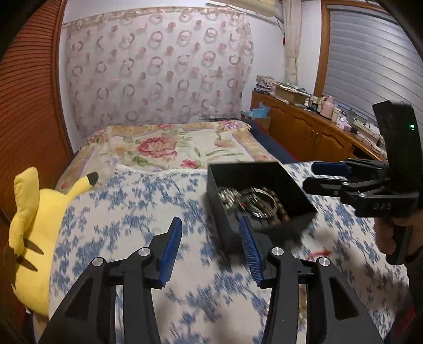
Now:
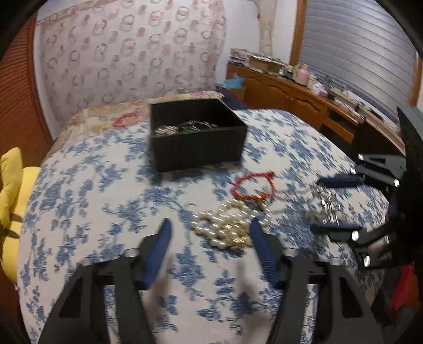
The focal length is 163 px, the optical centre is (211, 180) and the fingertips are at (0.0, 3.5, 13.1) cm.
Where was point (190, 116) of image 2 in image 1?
[250, 180]
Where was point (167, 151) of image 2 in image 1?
[237, 236]
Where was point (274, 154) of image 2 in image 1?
[325, 225]
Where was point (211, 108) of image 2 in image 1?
[271, 172]
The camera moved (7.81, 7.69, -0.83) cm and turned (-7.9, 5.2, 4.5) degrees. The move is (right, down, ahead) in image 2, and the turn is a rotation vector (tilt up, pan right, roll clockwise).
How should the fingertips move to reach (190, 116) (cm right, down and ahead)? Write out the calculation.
Match in image 1: (250, 180)
Lens distortion: small
With the camera's turn undone = (250, 180) rotated by (7.9, -5.2, -4.5) degrees = (234, 155)
Parallax in x = 234 - 190 = 44 px
Pixels from centre = 234 - 211 = 23 px
Depth = (focal length * move right - pixels from centre * move ahead) / parallax = (163 * 7.81 - 23 * (-0.83)) / 44 = (1273.03 - (-19.09)) / 44 = 1292.12 / 44 = 29.4 cm
Right of the camera ~ -3.9 cm
Down from the camera ~ -12.3 cm
From the fingertips = (right, down, depth) - fingertips = (-3.9, -12.3, 29.4) - (0.0, 3.5, 13.1) = (-3.9, -15.8, 16.3) cm
Between the fingers? no
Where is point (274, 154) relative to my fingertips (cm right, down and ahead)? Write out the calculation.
Match in image 1: (325, 225)
Lens distortion: too large to triangulate
Estimated depth ~ 26.7 cm
Right of the camera ~ 11.1 cm
Down from the camera ~ -4.5 cm
From the fingertips = (right, down, depth) - fingertips = (11.1, -4.5, 26.7) - (0.0, 3.5, 13.1) = (11.1, -8.0, 13.6) cm
Between the fingers? no
